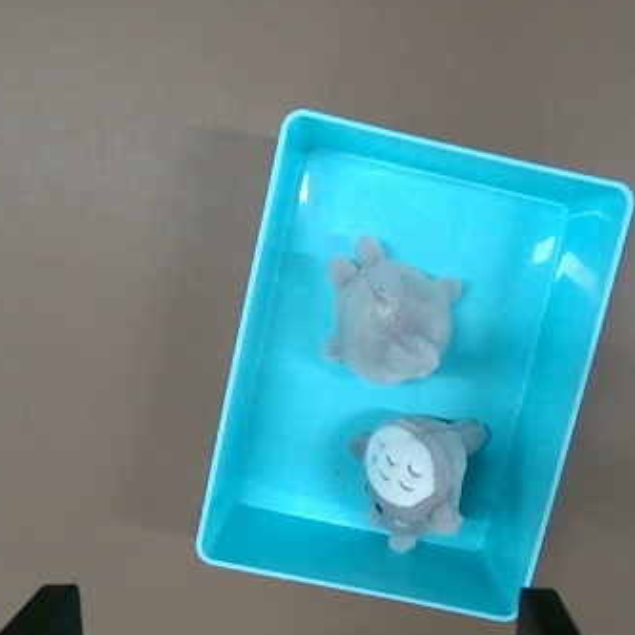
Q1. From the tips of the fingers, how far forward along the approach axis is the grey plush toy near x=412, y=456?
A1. roughly 38.5 cm

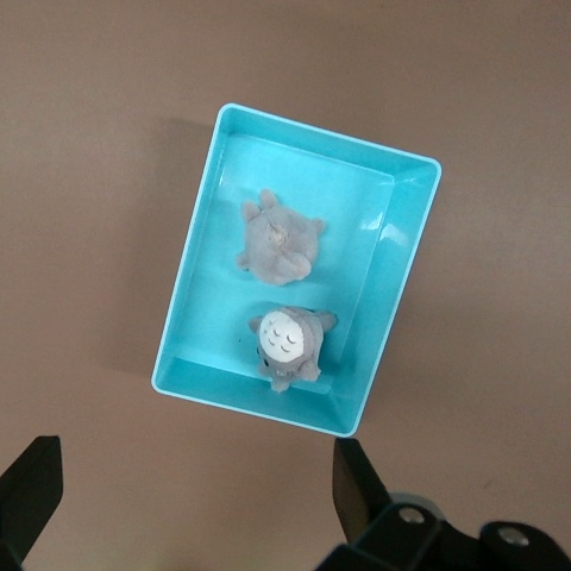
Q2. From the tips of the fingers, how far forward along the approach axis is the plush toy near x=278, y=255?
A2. roughly 36.3 cm

